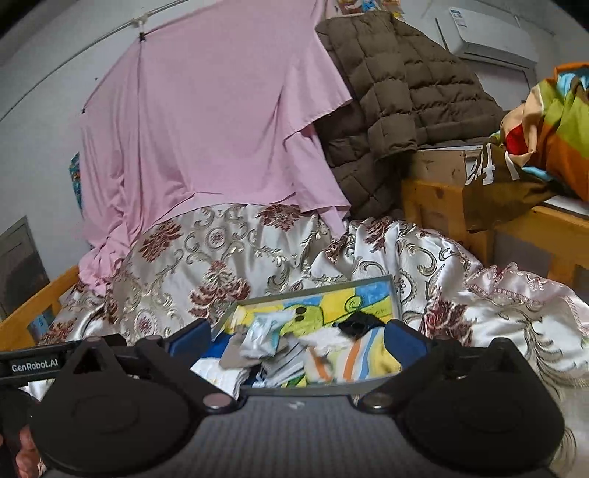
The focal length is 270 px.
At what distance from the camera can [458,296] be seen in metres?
0.35

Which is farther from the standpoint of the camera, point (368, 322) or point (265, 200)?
point (265, 200)

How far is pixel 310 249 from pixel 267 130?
23.34 inches

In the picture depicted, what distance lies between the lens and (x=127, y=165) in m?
0.97

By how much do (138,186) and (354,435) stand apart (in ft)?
3.98

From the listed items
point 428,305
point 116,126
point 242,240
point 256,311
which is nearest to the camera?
point 428,305

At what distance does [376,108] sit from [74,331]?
34.93 inches

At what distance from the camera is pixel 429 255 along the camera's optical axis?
452 millimetres

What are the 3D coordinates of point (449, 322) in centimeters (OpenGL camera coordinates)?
(20.2, -8.9, -31.6)

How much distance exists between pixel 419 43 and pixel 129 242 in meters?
1.27

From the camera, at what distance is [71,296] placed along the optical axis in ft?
2.10

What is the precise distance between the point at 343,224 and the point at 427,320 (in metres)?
0.46

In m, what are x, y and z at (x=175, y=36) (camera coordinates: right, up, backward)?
(-0.556, 0.996, -0.849)

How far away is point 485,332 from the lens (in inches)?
9.85

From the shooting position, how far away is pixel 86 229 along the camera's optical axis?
100.0 centimetres

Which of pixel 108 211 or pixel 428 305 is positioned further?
pixel 108 211

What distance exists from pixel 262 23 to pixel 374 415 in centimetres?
134.4

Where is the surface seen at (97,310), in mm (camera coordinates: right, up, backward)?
(-545, -149, -588)

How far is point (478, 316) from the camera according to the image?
0.28 metres

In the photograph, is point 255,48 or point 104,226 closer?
point 255,48

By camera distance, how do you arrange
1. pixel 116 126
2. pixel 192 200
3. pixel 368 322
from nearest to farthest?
pixel 368 322 → pixel 192 200 → pixel 116 126

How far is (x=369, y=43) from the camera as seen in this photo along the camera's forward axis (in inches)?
21.56

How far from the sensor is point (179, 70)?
896 mm
